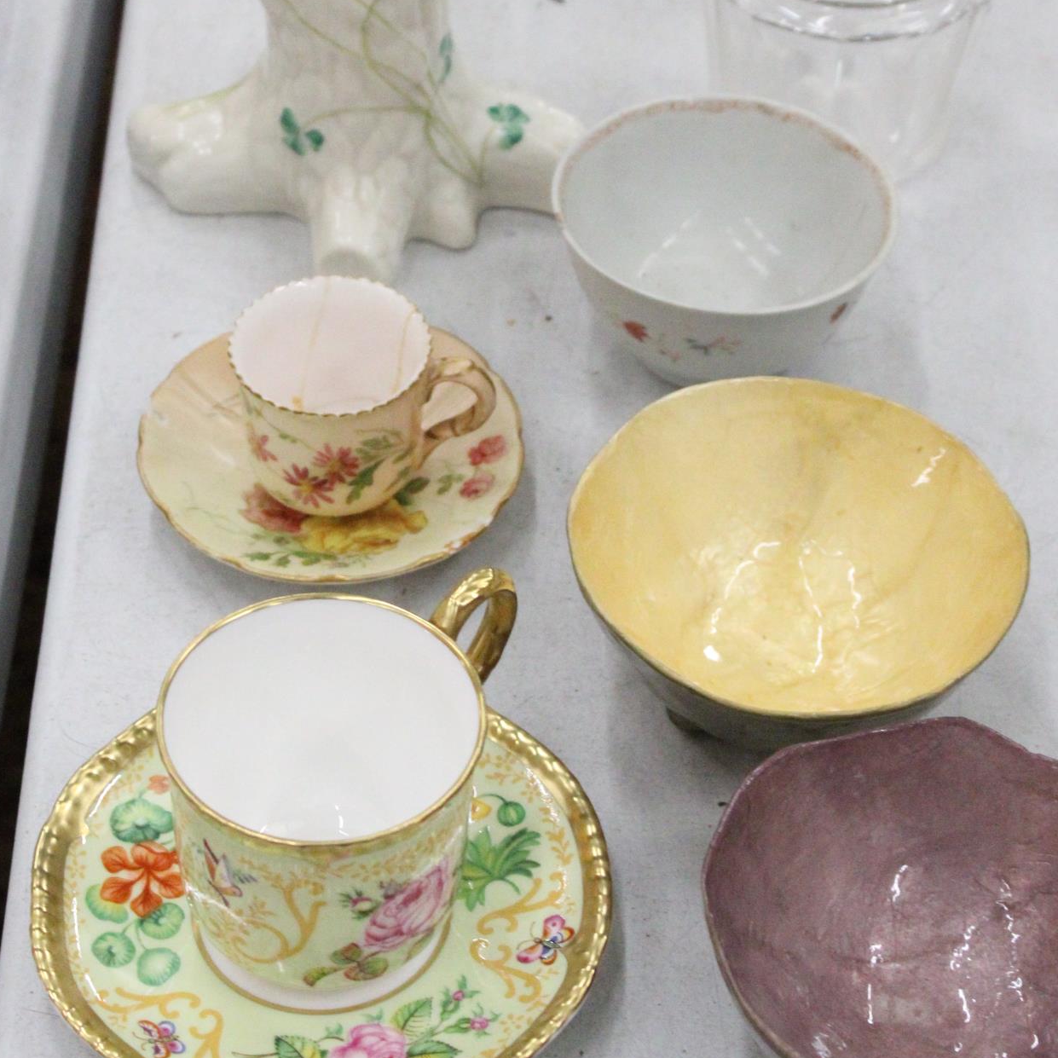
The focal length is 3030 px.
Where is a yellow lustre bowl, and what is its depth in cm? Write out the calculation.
Position in the image: (795, 558)
Edge pixels: (569, 524), (1021, 592)
Span in the image = sqrt((1021 - 569)^2 + (592 - 524)^2) = 457 px
Real span: about 10.7 cm
Depth = focal length * real span / span in the image = 3030 * 10.7 / 457 = 70.9 cm
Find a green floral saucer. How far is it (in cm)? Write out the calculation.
Position in the image: (303, 1055)
Edge pixels: (39, 956), (602, 948)
Span in the image = sqrt((602 - 39)^2 + (956 - 948)^2) = 563 px
Real span: about 11.8 cm
Depth = focal length * real span / span in the image = 3030 * 11.8 / 563 = 63.5 cm
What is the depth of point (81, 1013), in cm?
62.5
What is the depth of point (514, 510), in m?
0.74
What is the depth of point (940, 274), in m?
0.81
